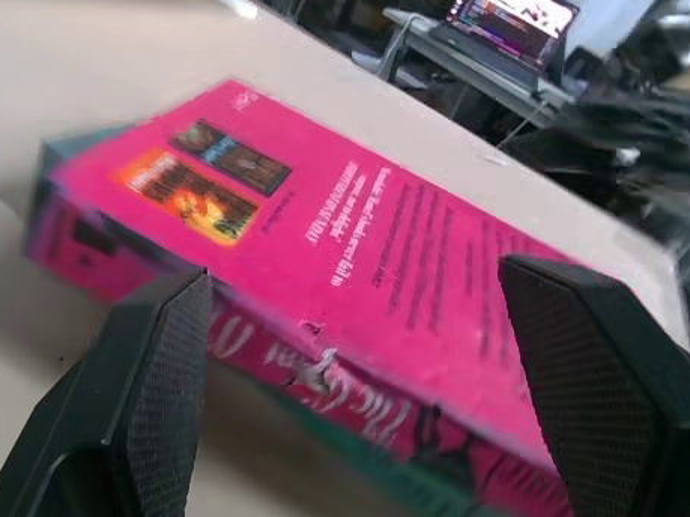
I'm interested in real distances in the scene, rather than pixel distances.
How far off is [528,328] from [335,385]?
0.269ft

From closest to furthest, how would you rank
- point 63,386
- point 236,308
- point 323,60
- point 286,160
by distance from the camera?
point 63,386 → point 236,308 → point 286,160 → point 323,60

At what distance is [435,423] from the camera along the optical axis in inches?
6.68

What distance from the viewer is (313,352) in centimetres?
16.5

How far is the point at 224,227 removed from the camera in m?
0.188

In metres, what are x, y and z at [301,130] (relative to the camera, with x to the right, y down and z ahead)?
(-0.021, -0.062, 0.283)

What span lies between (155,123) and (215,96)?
5.2cm

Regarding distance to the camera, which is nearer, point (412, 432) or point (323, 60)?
point (412, 432)

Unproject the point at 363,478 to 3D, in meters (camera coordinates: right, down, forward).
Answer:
(0.006, 0.076, 0.207)

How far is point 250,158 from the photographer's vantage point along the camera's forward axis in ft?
0.777

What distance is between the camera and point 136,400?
6.5 cm

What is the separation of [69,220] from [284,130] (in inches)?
4.99

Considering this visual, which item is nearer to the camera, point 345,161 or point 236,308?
point 236,308

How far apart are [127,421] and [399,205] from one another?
8.23 inches

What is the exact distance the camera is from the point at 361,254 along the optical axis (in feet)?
0.702

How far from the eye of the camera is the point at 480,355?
0.633ft

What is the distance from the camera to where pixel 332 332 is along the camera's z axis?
16.9cm

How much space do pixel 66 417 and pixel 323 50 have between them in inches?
24.90

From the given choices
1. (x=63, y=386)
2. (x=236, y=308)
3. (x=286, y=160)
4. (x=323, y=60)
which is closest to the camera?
(x=63, y=386)

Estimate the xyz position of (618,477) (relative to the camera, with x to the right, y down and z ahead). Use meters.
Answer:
(0.032, 0.026, 0.072)

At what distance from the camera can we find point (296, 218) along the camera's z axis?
21.4 cm

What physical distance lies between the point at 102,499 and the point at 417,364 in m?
0.122
